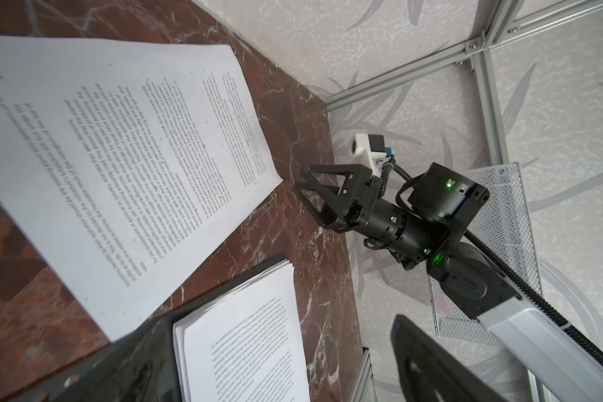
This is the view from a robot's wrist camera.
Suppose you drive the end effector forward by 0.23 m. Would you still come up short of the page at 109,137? no
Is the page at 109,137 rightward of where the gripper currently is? no
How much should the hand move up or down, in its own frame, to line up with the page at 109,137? up: 0.046 m
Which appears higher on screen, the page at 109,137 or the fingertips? the page at 109,137
